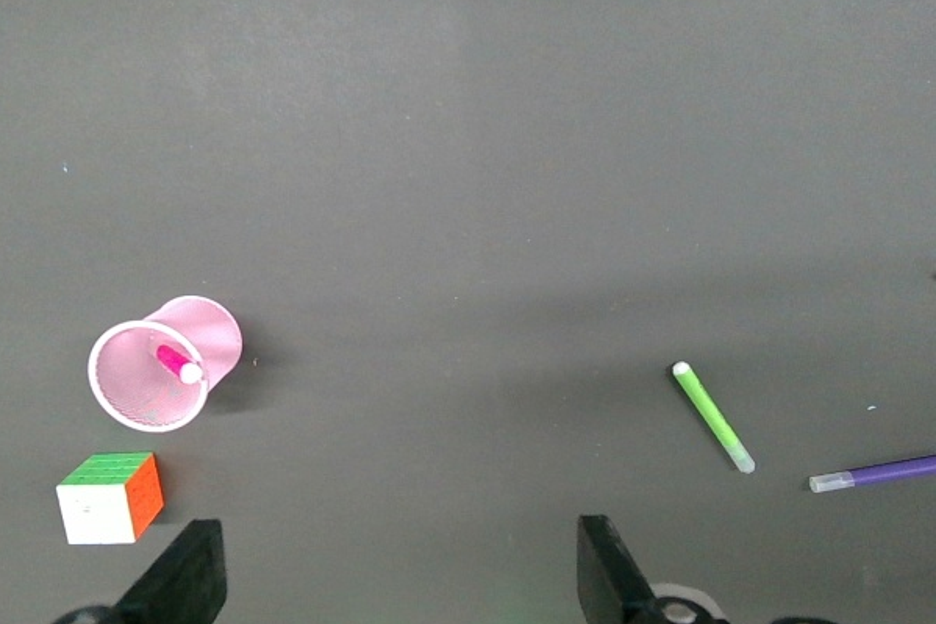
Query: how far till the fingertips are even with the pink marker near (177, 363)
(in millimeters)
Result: roughly 304 mm
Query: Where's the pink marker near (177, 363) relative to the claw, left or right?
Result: left
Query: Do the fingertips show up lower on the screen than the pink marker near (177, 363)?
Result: yes
